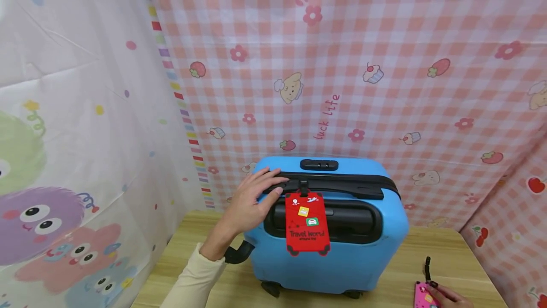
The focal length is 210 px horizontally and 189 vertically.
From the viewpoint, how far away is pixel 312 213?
359 mm

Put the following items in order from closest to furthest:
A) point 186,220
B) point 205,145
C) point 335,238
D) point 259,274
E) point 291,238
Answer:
point 291,238
point 335,238
point 259,274
point 205,145
point 186,220

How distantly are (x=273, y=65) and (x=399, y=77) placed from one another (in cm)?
26.4

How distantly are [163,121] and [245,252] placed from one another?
45.6cm

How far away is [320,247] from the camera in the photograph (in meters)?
0.323

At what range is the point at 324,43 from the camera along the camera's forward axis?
424mm

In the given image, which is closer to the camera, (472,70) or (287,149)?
(472,70)

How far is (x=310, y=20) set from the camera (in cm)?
39.5

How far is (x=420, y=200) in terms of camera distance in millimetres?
677

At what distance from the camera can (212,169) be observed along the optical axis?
696mm

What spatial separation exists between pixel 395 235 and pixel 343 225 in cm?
9.0

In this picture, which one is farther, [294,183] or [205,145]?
[205,145]

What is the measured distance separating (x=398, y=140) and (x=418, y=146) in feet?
0.196

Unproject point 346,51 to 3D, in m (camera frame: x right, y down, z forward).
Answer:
(0.146, -0.235, 0.439)

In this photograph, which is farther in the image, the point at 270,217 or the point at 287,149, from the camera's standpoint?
the point at 287,149

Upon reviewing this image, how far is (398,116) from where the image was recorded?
502mm

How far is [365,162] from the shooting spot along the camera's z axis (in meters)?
0.486

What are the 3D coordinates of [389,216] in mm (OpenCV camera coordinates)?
(193, 116, 360)

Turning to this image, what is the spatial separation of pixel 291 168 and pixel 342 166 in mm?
111

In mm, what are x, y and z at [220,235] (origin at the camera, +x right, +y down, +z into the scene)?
(-87, 144, 341)

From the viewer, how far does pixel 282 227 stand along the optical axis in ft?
1.252

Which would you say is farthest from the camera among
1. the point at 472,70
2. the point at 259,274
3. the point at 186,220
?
the point at 186,220

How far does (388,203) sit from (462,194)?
425 millimetres
